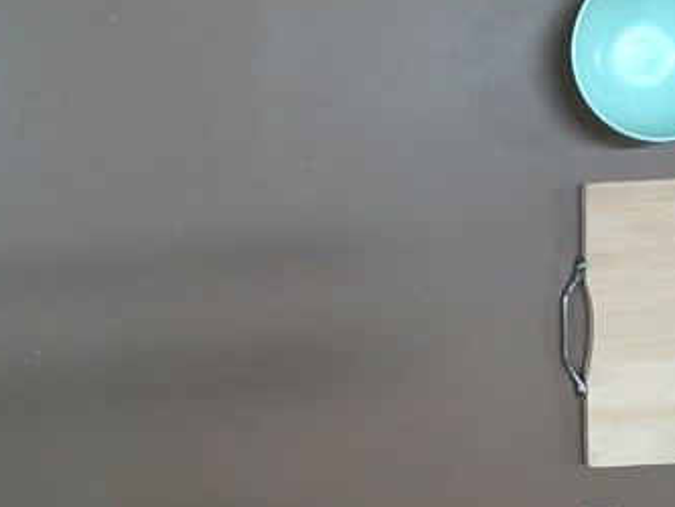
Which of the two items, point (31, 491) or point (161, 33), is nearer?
point (161, 33)

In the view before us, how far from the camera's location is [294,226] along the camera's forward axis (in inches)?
24.92

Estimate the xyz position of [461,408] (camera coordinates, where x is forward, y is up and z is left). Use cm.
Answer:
(64.7, -12.9, -10.3)

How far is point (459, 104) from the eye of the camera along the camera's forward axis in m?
0.608

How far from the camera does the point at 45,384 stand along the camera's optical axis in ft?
2.198

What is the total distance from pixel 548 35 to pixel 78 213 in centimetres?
39.7

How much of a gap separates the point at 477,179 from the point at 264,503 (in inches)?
12.83

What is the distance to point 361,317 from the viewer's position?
2.103ft

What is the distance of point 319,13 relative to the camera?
60.4 centimetres

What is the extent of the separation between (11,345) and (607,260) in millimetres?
490

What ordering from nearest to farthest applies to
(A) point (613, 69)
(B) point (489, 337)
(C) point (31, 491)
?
(A) point (613, 69)
(B) point (489, 337)
(C) point (31, 491)

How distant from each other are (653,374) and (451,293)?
17.9 cm

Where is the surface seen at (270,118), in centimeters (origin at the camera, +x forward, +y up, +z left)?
(62.1, 10.6, 5.1)

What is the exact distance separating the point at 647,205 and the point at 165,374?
0.413m

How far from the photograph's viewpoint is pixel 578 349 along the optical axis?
629 mm

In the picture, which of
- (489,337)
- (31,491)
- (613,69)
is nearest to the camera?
(613,69)

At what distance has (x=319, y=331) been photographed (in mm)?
646

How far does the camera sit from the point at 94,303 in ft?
2.151

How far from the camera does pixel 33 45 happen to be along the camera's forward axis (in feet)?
2.052

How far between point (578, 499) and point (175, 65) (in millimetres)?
485

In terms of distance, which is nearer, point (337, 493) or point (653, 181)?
point (653, 181)

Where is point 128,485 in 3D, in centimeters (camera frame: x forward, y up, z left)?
(68.0, -19.6, 17.5)
